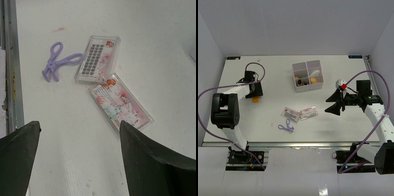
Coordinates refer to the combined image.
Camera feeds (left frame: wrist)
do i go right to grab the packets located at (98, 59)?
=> yes
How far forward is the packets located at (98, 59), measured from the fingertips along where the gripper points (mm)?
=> 233mm
